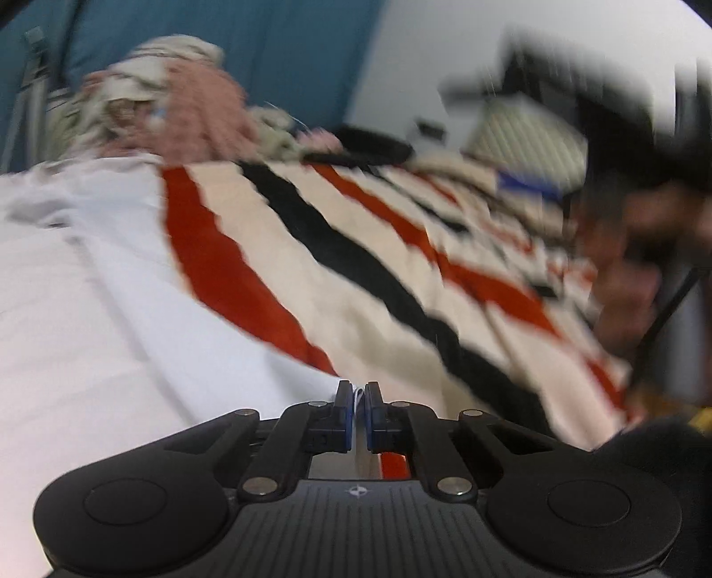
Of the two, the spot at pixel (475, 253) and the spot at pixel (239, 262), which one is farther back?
The spot at pixel (475, 253).
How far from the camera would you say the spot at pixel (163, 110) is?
83.8 centimeters.
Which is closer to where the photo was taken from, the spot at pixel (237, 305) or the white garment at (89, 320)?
The white garment at (89, 320).
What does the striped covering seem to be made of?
It seems to be made of soft woven fabric.
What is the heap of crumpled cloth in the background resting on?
the striped and white bedding
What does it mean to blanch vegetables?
boil briefly, then cool in ice water
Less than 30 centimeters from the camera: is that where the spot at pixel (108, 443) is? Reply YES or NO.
YES.
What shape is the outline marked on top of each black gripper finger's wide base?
round or oval
